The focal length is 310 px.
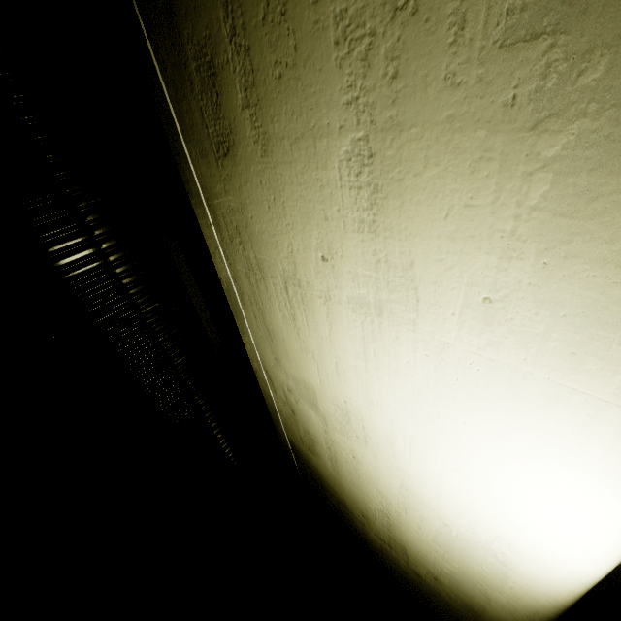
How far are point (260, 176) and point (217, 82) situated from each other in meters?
0.59

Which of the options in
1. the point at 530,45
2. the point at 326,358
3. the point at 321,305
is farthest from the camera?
the point at 326,358

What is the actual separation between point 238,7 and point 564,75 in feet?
5.08

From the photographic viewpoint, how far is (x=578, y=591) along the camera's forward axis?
6.73 ft

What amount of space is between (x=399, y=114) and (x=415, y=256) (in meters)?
0.64

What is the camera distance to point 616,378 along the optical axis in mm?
1251

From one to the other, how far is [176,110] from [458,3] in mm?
2166

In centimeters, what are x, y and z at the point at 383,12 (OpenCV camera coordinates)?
(27, -112, 116)

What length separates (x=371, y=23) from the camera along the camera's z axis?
1.21 m

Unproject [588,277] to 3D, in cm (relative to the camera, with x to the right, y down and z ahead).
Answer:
(102, -12, 114)

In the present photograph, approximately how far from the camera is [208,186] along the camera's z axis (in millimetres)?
2688

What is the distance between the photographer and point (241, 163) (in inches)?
87.0

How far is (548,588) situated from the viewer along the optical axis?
2260mm

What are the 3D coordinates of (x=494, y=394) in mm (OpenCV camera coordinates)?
(1013, 462, 1710)

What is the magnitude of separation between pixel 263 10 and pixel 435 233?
135cm

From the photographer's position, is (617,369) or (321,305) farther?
(321,305)

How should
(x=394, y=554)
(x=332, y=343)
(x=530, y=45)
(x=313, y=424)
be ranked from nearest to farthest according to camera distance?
(x=530, y=45)
(x=332, y=343)
(x=313, y=424)
(x=394, y=554)

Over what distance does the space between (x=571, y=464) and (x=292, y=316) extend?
6.83 ft

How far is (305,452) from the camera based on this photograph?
185 inches

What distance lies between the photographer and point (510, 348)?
59.2 inches

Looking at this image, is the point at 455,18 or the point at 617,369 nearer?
the point at 455,18

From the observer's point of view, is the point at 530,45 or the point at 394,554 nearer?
the point at 530,45

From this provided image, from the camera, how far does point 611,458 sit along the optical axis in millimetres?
1435
